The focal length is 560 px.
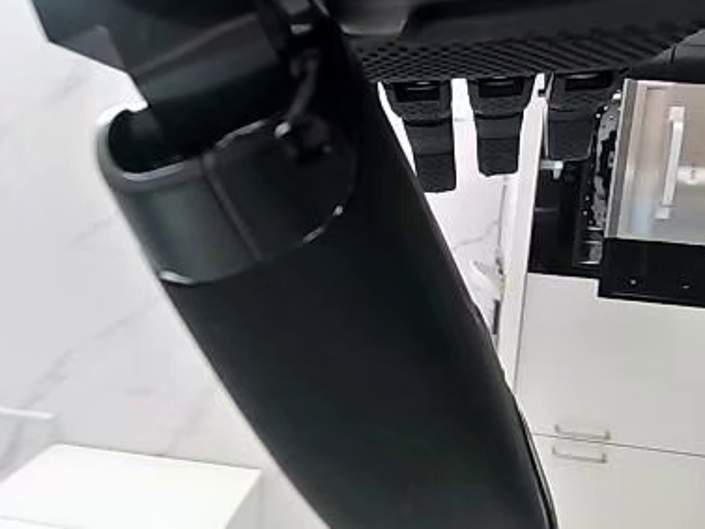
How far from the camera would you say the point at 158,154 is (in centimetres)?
6.8

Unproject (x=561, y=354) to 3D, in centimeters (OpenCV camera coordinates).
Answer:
(47.2, 20.2, 124.0)

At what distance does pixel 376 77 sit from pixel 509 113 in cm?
8.6

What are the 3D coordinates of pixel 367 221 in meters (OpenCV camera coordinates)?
(0.002, -0.005, 0.069)

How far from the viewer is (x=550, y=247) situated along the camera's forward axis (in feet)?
3.92

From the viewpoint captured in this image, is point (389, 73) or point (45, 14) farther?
point (389, 73)

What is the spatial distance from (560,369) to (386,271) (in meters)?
1.29

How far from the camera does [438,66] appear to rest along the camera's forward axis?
0.279 feet

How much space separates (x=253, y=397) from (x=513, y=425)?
0.04 meters

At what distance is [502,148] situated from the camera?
18.3 cm

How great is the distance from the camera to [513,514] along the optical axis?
0.303 ft

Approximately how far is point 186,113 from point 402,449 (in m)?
0.05

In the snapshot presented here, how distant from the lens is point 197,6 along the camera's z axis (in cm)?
5.7

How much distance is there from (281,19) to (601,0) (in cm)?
3.4

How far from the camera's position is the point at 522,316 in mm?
1246

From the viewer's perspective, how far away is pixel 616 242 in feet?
3.11

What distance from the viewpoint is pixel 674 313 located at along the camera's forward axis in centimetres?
115.7

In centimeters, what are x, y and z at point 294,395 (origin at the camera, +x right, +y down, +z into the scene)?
(-0.7, 1.7, 7.8)

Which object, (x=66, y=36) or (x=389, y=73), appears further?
(x=389, y=73)

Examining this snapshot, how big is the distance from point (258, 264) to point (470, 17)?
3.7 cm
